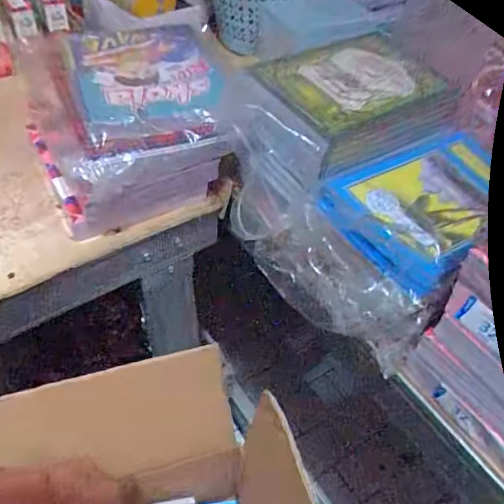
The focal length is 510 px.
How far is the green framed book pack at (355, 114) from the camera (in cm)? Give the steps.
Opposite edges: (253, 68), (457, 96)
True span ≈ 24.4 cm
Apparent span = √((457 - 253)² + (96 - 68)²) = 206 px
Distance from the camera = focal length × true span / apparent span = 510 × 24.4 / 206 = 60.4 cm
